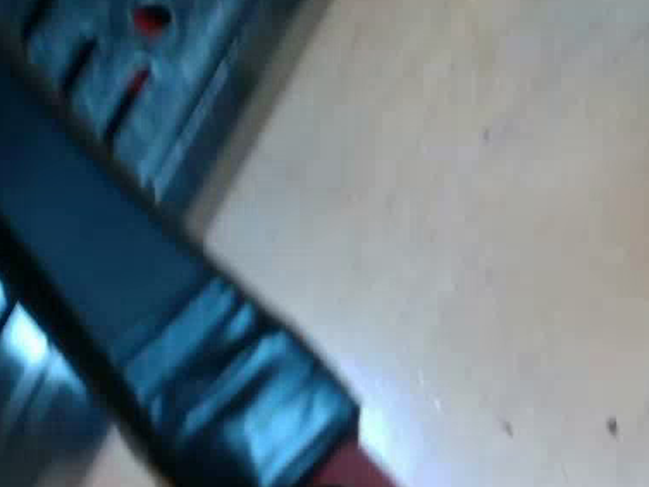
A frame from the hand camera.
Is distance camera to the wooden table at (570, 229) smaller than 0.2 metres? No
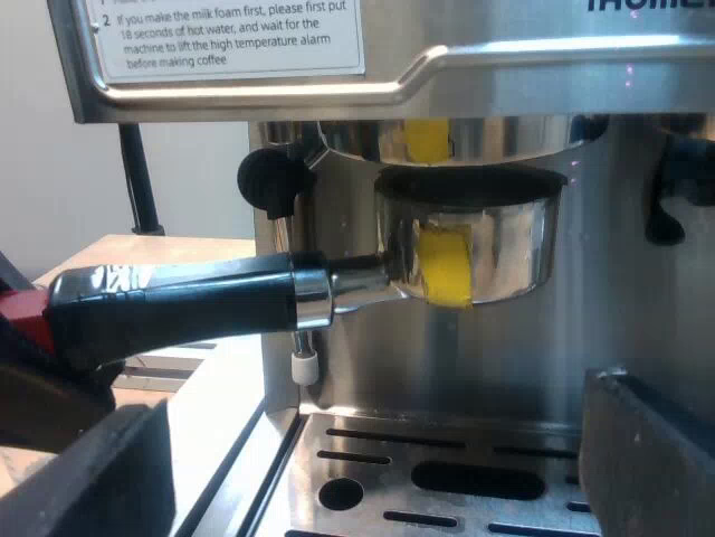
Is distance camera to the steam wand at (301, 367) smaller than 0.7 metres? Yes
